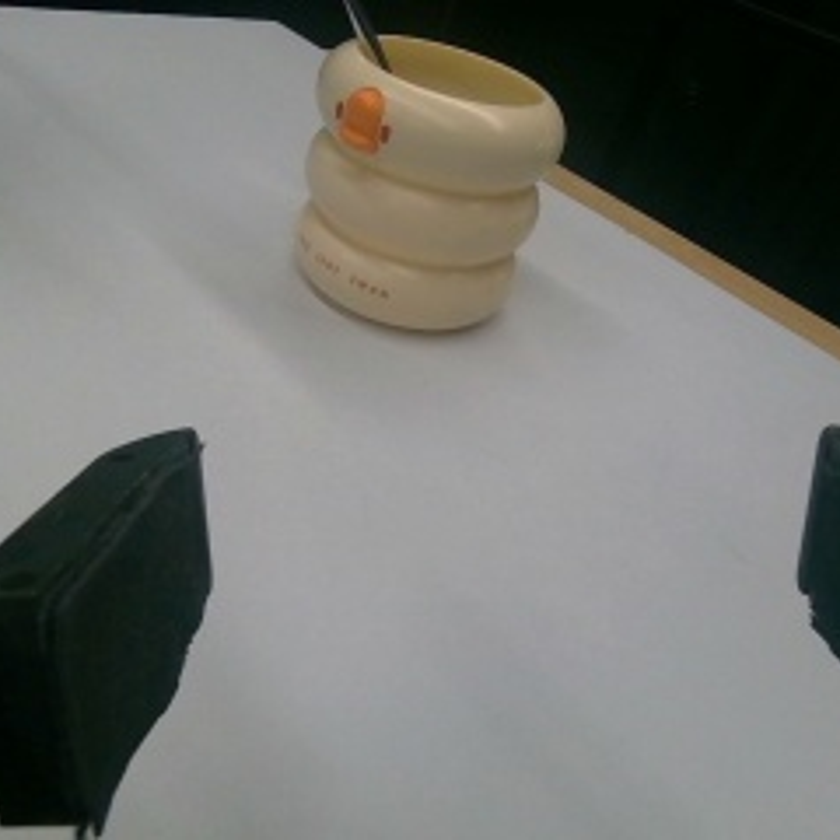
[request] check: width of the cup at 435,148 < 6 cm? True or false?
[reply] False
